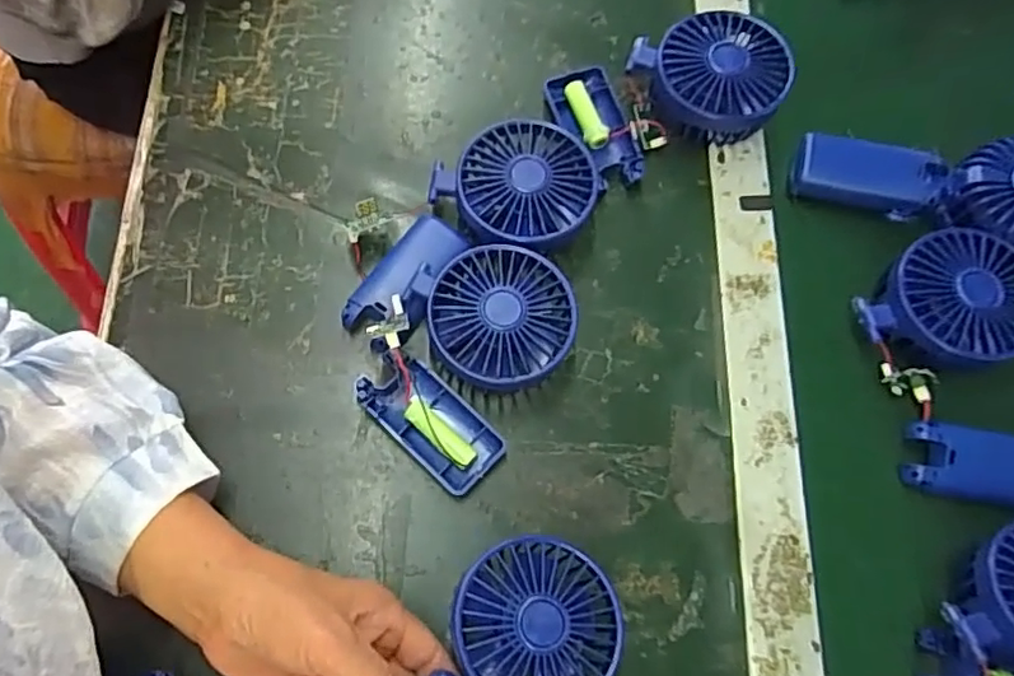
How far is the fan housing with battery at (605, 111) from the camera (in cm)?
50.2
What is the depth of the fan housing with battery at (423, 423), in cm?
43.8
